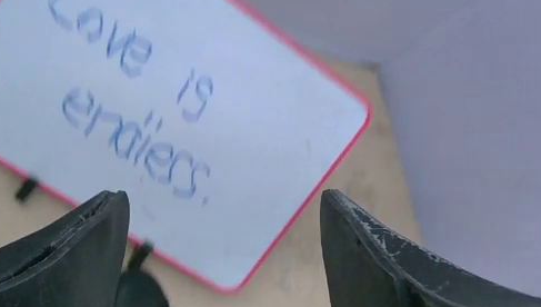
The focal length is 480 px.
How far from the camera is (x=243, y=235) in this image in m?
0.591

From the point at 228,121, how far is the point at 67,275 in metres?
0.458

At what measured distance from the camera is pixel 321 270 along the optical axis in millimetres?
765

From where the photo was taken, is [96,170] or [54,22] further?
[96,170]

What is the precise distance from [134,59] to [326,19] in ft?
1.642

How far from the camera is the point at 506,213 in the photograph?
33.41 inches

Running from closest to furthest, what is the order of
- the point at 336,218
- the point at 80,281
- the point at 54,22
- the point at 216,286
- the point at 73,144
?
the point at 80,281 < the point at 336,218 < the point at 54,22 < the point at 73,144 < the point at 216,286

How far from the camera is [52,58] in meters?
0.500

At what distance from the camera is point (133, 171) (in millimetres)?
547

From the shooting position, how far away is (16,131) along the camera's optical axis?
51.4cm

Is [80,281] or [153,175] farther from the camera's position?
[153,175]

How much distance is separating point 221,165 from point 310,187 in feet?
0.369

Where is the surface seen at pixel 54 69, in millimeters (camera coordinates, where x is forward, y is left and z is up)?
(503, 235, 91)

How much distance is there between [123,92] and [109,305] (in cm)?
42.6

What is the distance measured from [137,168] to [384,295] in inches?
19.44

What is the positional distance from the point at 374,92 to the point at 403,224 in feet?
0.972

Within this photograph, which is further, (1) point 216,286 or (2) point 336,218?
(1) point 216,286

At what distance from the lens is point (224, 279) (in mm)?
600

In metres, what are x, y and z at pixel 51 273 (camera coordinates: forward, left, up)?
(0.089, 0.041, -0.022)

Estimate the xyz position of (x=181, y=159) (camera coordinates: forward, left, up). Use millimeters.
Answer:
(553, 104, -7)

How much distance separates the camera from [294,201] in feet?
1.941

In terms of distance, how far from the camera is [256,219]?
1.933ft

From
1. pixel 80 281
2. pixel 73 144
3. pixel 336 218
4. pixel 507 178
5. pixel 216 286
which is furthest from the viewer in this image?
pixel 507 178
